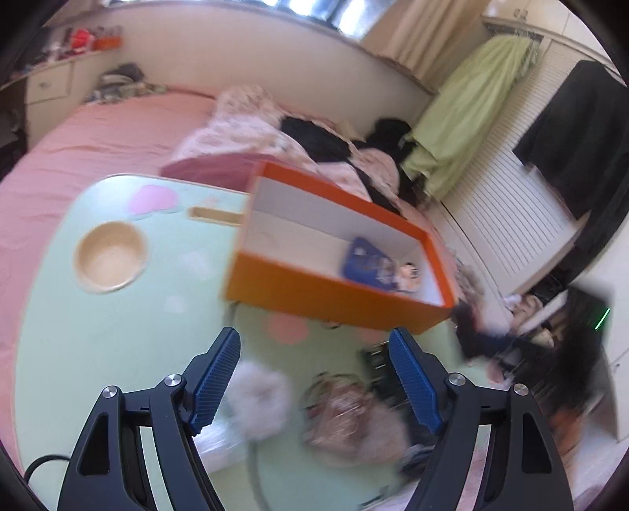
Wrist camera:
Q1. Work out how far the green table @ [118, 334] is from the camera's viewpoint. (in centimeters) Answer in a sentence.
A1. Relative to the camera, the green table @ [118, 334] sits at a depth of 12.6 centimeters.

Q2. Quick one: point [298, 247] or the orange box @ [334, 299], which is farther out from the camera? Answer in a sentence.
A2. In this photo, of the orange box @ [334, 299] and point [298, 247], the more distant one is point [298, 247].

Q3. How much deeper does point [230, 317] sit in the image than point [424, 370]? (in centimeters) Answer in a sentence.
A3. The depth of point [230, 317] exceeds that of point [424, 370] by 11.3 centimeters.

Q4. Compare point [255, 239] with point [164, 89]: which one is closer to the camera? Answer in a sentence.
A4. Of point [164, 89] and point [255, 239], the one nearer the lens is point [255, 239].

